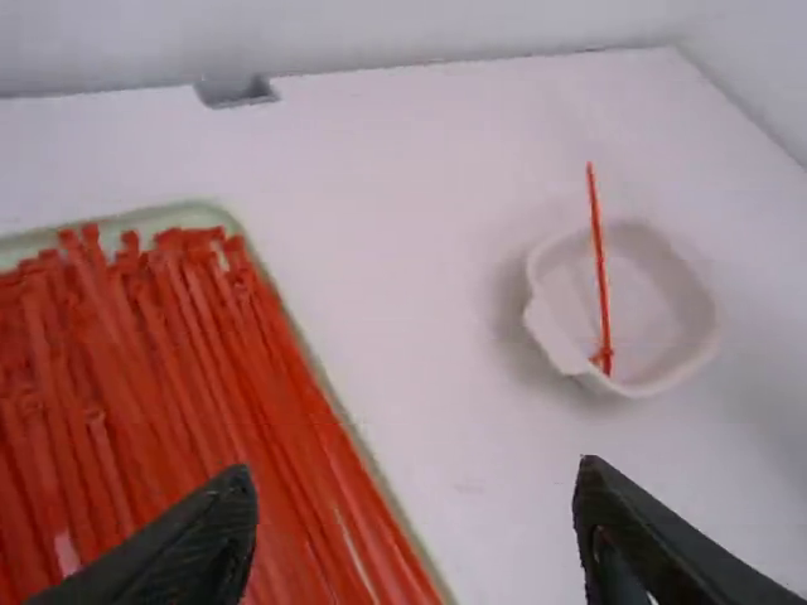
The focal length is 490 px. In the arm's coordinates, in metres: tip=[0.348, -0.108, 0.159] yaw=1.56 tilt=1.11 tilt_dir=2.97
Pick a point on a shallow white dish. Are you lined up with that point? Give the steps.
Shallow white dish: at (673, 353)
Where the gripper would land, going straight down: (296, 590)
Gap right in the picture ≈ 0.297 m
Gap up in the picture ≈ 0.189 m
Picture right, in the arm's axes = (cos(yaw), sin(yaw)) = (cos(1.56), sin(1.56)) = (0.011, 1.000)
Picture up, in the arm's axes = (-sin(yaw), cos(yaw)) = (-1.000, 0.011)
Move = gap right × picture right + gap up × picture up = 0.297 × (0.011, 1.000) + 0.189 × (-1.000, 0.011) = (-0.186, 0.299) m
New position = tip + move = (0.348, -0.108) + (-0.186, 0.299) = (0.162, 0.191) m
Distance to move = √((-0.186)² + 0.299²) = 0.352 m
Lined up (within 0.02 m)? 0.352 ≥ 0.02, so no
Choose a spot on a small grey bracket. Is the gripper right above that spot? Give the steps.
Small grey bracket: at (231, 91)
Where the gripper would land, going straight down: (296, 590)
Gap right in the picture ≈ -0.109 m
Gap up in the picture ≈ 0.371 m
Picture right, in the arm's axes = (cos(yaw), sin(yaw)) = (cos(1.56), sin(1.56)) = (0.011, 1.000)
Picture up, in the arm's axes = (-sin(yaw), cos(yaw)) = (-1.000, 0.011)
Move = gap right × picture right + gap up × picture up = -0.109 × (0.011, 1.000) + 0.371 × (-1.000, 0.011) = (-0.372, -0.105) m
New position = tip + move = (0.348, -0.108) + (-0.372, -0.105) = (-0.024, -0.213) m
Distance to move = √((-0.372)² + (-0.105)²) = 0.387 m
Lined up (within 0.02 m)? 0.387 ≥ 0.02, so no
